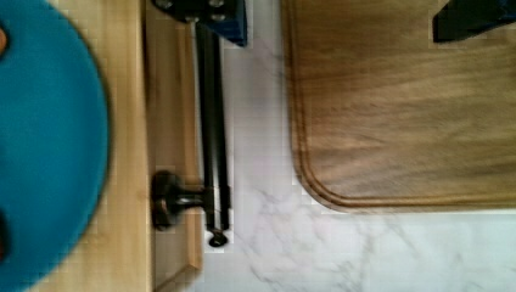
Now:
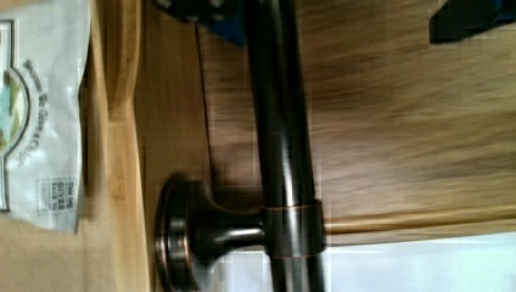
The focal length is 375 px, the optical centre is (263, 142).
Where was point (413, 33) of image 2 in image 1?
[462, 88]
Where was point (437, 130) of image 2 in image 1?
[475, 146]
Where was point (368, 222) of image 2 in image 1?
[431, 199]
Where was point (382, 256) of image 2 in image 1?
[437, 222]
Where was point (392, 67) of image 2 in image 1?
[449, 107]
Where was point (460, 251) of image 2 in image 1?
[486, 220]
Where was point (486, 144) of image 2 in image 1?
[504, 155]
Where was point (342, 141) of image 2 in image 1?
[417, 150]
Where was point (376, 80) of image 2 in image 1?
[439, 114]
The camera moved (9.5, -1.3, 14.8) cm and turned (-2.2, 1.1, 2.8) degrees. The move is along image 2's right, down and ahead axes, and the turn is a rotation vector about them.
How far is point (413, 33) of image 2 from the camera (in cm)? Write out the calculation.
In image 1: (462, 88)
Lens distortion: small
Without the rotation = (462, 88) rotated by (2.2, -1.1, -2.8) degrees = (451, 64)
Disparity in x = 451 − 413 = 38 px
Pixels from centre = 451 − 263 = 188 px
Depth = (focal length × move right − pixels from centre × move ahead) ÷ disparity = (375 × 9.5 − 188 × 14.8) ÷ 38 = (3562.5 − 2782.4) ÷ 38 = 780.1 ÷ 38 = 20.5 cm
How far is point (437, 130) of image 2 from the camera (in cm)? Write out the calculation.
In image 1: (475, 146)
Lens distortion: small
Without the rotation = (475, 146) rotated by (2.2, -1.1, -2.8) degrees = (465, 122)
Disparity in x = 465 − 437 = 28 px
Pixels from centre = 465 − 263 = 202 px
Depth = (focal length × move right − pixels from centre × move ahead) ÷ disparity = (375 × 9.5 − 202 × 14.8) ÷ 28 = (3562.5 − 2989.6) ÷ 28 = 572.9 ÷ 28 = 20.5 cm
